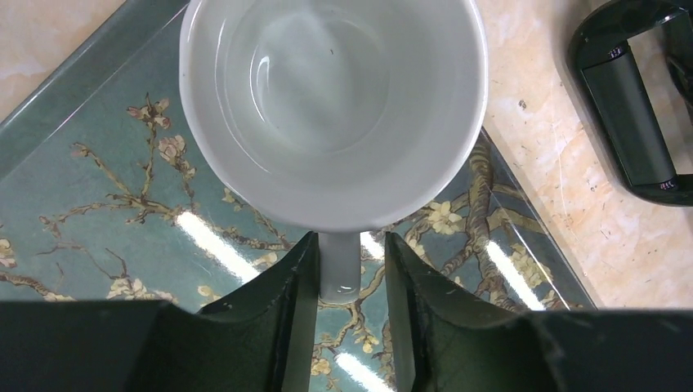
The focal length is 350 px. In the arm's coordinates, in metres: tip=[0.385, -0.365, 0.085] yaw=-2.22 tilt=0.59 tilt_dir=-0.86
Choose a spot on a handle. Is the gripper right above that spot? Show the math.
Handle: pixel (340, 245)
Spot straight below the gripper: (352, 241)
Gap right in the picture ≈ -0.007 m
Gap up in the picture ≈ 0.009 m
Picture right, in the arm's axes = (cos(yaw), sin(yaw)) = (cos(-2.22), sin(-2.22)) = (-0.605, -0.797)
Picture up, in the arm's axes = (-sin(yaw), cos(yaw)) = (0.797, -0.605)
Move = gap right * picture right + gap up * picture up = -0.007 * (-0.605, -0.797) + 0.009 * (0.797, -0.605) = (0.011, 0.000) m
Goal = tip + move = (0.385, -0.365) + (0.011, 0.000) = (0.396, -0.365) m
Length of the move = sqrt(0.011^2 + 0.000^2) = 0.011 m
Lined up (within 0.02 m)? 0.011 < 0.02, so yes
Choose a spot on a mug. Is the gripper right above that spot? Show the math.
Mug: pixel (335, 86)
Spot straight below the gripper: (352, 241)
Gap right in the picture ≈ -0.001 m
Gap up in the picture ≈ 0.063 m
Picture right, in the arm's axes = (cos(yaw), sin(yaw)) = (cos(-2.22), sin(-2.22)) = (-0.605, -0.797)
Picture up, in the arm's axes = (-sin(yaw), cos(yaw)) = (0.797, -0.605)
Move = gap right * picture right + gap up * picture up = -0.001 * (-0.605, -0.797) + 0.063 * (0.797, -0.605) = (0.051, -0.037) m
Goal = tip + move = (0.385, -0.365) + (0.051, -0.037) = (0.436, -0.402) m
Length of the move = sqrt(0.051^2 + (-0.037)^2) = 0.063 m
Lined up (within 0.02 m)? 0.063 >= 0.02, so no
